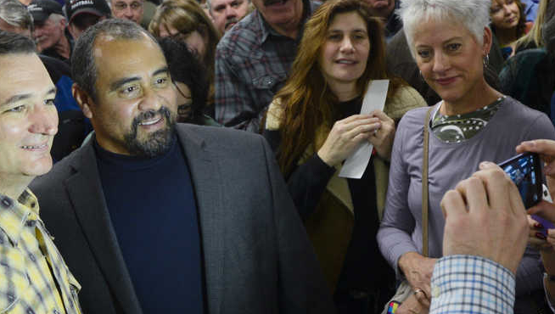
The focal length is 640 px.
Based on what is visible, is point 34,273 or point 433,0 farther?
point 433,0

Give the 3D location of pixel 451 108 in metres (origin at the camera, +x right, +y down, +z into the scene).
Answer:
(0.54, -0.15, 1.95)

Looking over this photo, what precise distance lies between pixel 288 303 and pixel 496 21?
2763mm

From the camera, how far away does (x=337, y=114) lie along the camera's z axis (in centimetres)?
233

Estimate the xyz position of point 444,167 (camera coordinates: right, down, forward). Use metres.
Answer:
(0.49, 0.03, 1.88)

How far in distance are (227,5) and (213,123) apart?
1.56 meters

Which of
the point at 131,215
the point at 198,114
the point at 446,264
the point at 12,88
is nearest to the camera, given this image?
the point at 446,264

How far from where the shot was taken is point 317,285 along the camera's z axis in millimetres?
1829

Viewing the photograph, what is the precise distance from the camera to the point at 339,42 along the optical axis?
2281 mm

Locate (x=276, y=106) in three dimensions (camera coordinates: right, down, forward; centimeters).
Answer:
(0, -19, 236)

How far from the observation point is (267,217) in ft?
5.79

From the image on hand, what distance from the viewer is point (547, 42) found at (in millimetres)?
2653

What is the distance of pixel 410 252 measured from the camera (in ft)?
6.31

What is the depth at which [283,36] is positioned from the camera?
290cm

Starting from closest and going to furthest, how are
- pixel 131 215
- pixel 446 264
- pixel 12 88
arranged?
pixel 446 264 < pixel 12 88 < pixel 131 215

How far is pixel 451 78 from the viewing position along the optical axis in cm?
191

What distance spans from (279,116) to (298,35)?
708 mm

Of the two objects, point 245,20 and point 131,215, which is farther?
point 245,20

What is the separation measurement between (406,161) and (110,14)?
2955 millimetres

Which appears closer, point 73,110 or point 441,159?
point 441,159

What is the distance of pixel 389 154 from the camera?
2.18 metres

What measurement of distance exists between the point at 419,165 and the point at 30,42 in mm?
1169

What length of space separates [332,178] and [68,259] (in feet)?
3.08
